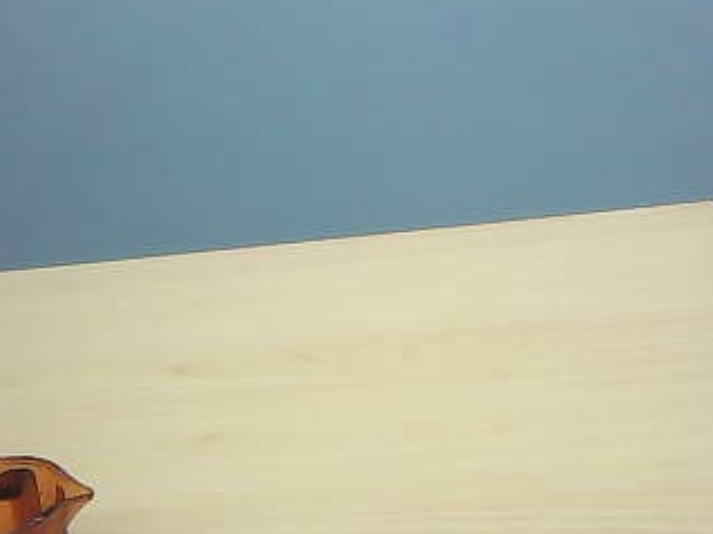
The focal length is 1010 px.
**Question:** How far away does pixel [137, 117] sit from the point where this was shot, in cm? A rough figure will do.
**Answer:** around 178 cm

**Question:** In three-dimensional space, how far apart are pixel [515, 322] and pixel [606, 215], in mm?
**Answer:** around 187 mm

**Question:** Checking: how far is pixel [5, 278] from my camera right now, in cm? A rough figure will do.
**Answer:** around 74 cm

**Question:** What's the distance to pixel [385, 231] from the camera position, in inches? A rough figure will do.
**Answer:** around 74 in

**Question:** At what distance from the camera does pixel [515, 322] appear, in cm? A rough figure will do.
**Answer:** around 57 cm

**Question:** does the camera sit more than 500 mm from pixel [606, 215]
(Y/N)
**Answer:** Y

